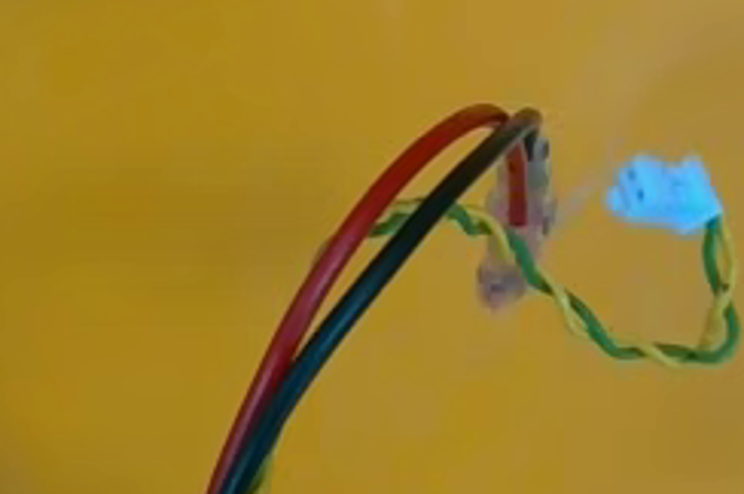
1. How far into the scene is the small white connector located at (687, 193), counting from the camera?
191 millimetres
